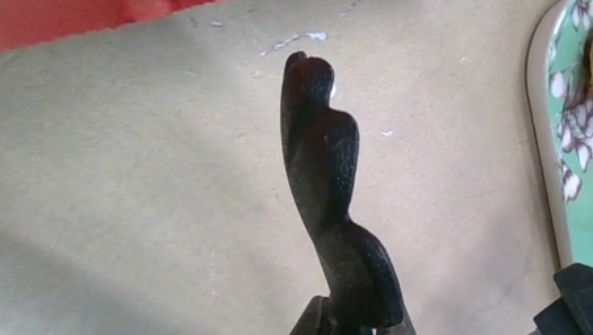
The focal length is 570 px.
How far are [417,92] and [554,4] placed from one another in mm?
109

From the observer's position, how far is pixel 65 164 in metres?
0.18

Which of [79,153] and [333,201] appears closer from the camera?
[333,201]

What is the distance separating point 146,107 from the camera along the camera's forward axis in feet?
0.64

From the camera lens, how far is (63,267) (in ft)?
0.62

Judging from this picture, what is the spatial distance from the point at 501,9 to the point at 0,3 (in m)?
0.23

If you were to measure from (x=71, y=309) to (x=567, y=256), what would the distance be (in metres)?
0.29

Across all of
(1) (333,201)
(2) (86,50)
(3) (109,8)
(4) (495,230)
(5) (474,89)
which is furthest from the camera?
(4) (495,230)

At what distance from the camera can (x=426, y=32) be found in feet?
0.84

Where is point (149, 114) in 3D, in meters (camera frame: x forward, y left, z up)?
(0.195, 0.046, 0.016)

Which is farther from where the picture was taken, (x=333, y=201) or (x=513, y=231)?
(x=513, y=231)

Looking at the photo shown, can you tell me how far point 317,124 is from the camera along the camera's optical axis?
101mm

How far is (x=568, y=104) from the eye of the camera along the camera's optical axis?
1.075ft

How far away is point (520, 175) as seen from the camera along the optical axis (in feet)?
1.04

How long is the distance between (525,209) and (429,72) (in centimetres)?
12.3

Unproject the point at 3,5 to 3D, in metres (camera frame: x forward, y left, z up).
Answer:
(0.121, 0.055, 0.030)

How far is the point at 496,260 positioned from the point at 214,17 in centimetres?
21.5

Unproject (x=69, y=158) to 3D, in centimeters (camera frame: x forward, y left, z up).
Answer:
(18.4, 6.7, 0.2)

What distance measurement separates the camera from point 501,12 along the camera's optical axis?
0.932 feet

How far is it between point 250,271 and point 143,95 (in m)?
0.08

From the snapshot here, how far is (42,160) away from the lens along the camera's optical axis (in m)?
0.18

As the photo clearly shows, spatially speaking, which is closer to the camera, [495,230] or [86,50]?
[86,50]

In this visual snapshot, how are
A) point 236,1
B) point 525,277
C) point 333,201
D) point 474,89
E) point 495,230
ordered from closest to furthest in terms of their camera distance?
point 333,201 → point 236,1 → point 474,89 → point 495,230 → point 525,277
